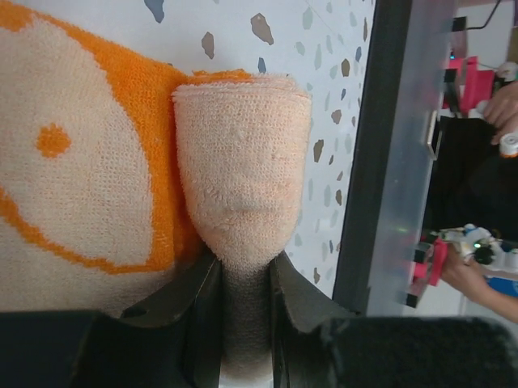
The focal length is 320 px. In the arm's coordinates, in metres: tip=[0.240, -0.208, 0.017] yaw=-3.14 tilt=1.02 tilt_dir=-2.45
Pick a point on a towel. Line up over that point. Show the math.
Towel: pixel (244, 132)
Where the gripper would land: (217, 238)
Gap right in the picture ≈ -0.026 m (as if seen from straight overhead; perspective puts the point's pixel right of the landing spot)
Gap up in the picture ≈ 0.055 m
Picture right, in the arm's axes = (cos(yaw), sin(yaw)) = (cos(-3.14), sin(-3.14)) = (-1.000, -0.002)
Picture up, in the arm's axes = (-sin(yaw), cos(yaw)) = (0.002, -1.000)
Move = gap right · picture right + gap up · picture up = -0.026 · (-1.000, -0.002) + 0.055 · (0.002, -1.000) = (0.026, -0.055) m
New position = tip + move = (0.240, -0.208) + (0.026, -0.055) = (0.266, -0.263) m
Distance to move = √(0.026² + (-0.055)²) = 0.061 m
Already lined up (within 0.02 m)? 0.061 ≥ 0.02, so no
